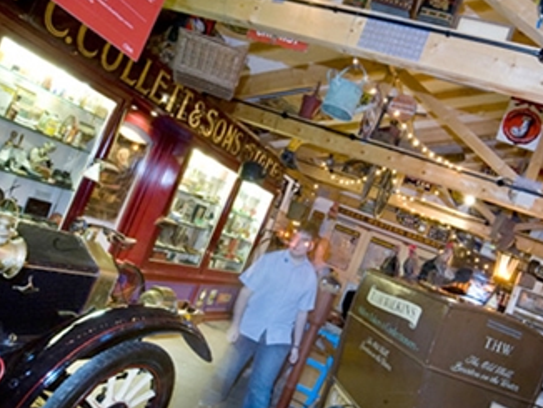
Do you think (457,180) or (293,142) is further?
(293,142)

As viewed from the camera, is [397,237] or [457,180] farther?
[397,237]

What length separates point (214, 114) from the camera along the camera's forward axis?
7615 mm

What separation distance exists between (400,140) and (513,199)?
2292mm

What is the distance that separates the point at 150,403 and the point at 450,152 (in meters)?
11.3

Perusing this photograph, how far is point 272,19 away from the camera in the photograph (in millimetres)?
4466

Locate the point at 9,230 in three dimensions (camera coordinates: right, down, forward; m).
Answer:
(-1.25, 0.13, 2.37)

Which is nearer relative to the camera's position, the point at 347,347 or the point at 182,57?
the point at 347,347

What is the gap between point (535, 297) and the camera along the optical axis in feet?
41.1

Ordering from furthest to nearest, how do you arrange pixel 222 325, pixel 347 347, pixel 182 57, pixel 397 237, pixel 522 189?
pixel 397 237
pixel 222 325
pixel 522 189
pixel 182 57
pixel 347 347

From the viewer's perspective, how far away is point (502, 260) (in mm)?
10981

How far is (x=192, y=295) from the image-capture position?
8.56m

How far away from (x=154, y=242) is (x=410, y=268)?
8.72 m

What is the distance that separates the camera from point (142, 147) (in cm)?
664

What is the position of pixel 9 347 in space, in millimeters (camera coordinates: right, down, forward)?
(-1477, 813, 2786)

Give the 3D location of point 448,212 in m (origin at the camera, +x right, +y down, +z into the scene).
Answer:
(4.70, 0.23, 12.47)

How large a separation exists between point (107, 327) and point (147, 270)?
454 cm

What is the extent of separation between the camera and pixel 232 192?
9.13m

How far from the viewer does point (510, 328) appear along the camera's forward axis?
3261 millimetres

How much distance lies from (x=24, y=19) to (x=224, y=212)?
515 cm

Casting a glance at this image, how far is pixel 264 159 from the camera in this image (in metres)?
9.94

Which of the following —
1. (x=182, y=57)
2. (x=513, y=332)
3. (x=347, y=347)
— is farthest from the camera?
(x=182, y=57)

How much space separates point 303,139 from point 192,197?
7.16ft
